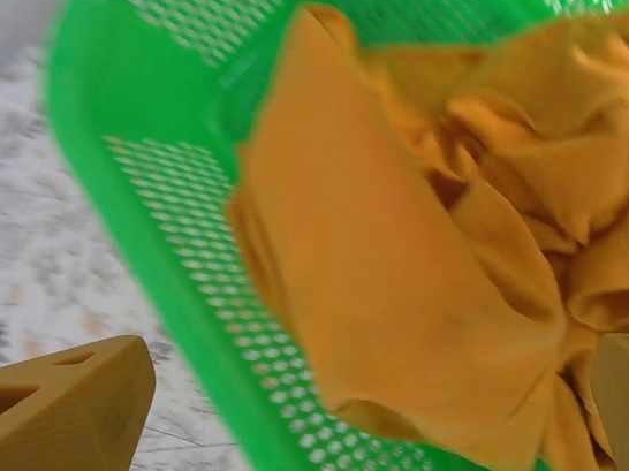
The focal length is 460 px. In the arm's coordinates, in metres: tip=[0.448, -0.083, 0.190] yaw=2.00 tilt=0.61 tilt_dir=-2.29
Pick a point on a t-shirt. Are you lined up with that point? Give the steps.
T-shirt: at (461, 242)
Going straight down, the gripper lands at: (422, 311)
Gap right in the image ≈ 0.014 m
Gap up in the image ≈ 0.023 m
Image right, in the arm's axes = (cos(yaw), sin(yaw)) = (cos(2.00), sin(2.00)) = (-0.416, 0.909)
Image up, in the arm's axes = (-sin(yaw), cos(yaw)) = (-0.909, -0.416)
Move = gap right · image right + gap up · image up = 0.014 · (-0.416, 0.909) + 0.023 · (-0.909, -0.416) = (-0.027, 0.003) m
New position = tip + move = (0.448, -0.083) + (-0.027, 0.003) = (0.421, -0.080) m
Length of the move = √((-0.027)² + 0.003²) = 0.027 m
Lined up (within 0.02 m)? 0.027 ≥ 0.02, so no
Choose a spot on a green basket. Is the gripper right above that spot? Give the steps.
Green basket: at (151, 69)
Going straight down, the gripper lands at: (422, 311)
Gap right in the image ≈ -0.162 m
Gap up in the image ≈ 0.120 m
Image right, in the arm's axes = (cos(yaw), sin(yaw)) = (cos(2.00), sin(2.00)) = (-0.416, 0.909)
Image up, in the arm's axes = (-sin(yaw), cos(yaw)) = (-0.909, -0.416)
Move = gap right · image right + gap up · image up = -0.162 · (-0.416, 0.909) + 0.120 · (-0.909, -0.416) = (-0.042, -0.197) m
New position = tip + move = (0.448, -0.083) + (-0.042, -0.197) = (0.406, -0.280) m
Length of the move = √((-0.042)² + (-0.197)²) = 0.201 m
Lined up (within 0.02 m)? 0.201 ≥ 0.02, so no
